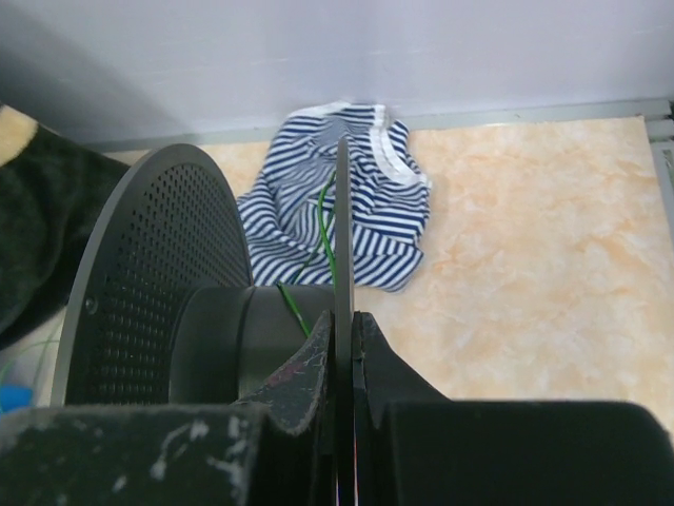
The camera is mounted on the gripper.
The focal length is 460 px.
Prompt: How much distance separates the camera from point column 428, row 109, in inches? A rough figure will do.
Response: 22in

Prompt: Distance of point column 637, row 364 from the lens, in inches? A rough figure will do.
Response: 16in

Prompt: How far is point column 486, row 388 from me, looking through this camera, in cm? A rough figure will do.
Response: 43cm

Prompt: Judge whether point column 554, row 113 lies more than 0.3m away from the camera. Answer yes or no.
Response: yes

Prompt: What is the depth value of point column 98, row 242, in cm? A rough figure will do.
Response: 12cm

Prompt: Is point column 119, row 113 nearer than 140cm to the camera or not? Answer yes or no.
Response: yes

